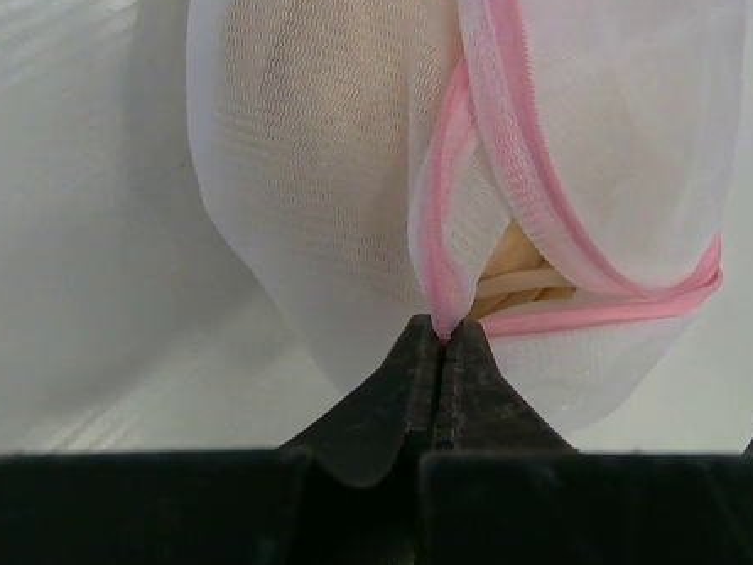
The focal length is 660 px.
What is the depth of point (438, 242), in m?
0.139
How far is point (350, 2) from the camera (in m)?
0.146
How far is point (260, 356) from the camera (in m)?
0.193
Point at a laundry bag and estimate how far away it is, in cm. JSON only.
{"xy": [465, 49], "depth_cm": 14.5}
